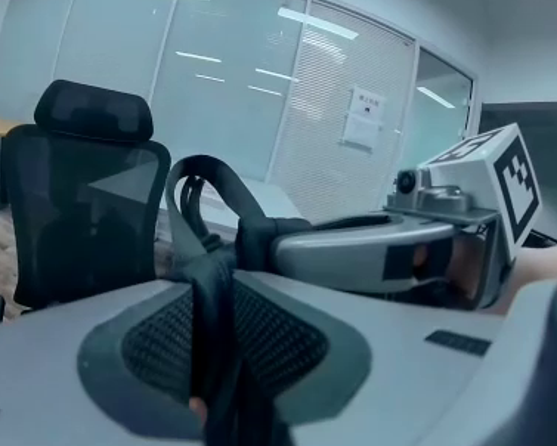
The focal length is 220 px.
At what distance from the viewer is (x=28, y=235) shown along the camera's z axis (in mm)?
374

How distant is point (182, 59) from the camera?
1.241 meters

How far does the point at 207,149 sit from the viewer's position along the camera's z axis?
156.5cm

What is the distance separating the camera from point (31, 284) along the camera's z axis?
40.4 centimetres

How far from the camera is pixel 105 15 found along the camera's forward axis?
0.912 m

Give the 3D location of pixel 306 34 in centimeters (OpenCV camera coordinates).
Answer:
(30.7, -138.1, 134.7)

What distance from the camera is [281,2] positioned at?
3.943 ft

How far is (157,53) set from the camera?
117.6 cm

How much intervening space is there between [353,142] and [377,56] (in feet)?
2.444

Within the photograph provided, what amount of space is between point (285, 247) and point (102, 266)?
0.716 meters

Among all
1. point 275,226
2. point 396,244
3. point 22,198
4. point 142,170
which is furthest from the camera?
point 142,170

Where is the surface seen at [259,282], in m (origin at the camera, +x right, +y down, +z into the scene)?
(-0.008, 0.027, 0.105)

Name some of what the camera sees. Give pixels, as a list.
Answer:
- black strap (213, 290)

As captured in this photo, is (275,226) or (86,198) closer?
(275,226)

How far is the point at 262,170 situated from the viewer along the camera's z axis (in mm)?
1710

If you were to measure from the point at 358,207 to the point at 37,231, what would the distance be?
209.0cm

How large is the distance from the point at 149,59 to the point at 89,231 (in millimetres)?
1489

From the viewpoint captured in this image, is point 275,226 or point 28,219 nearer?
point 275,226
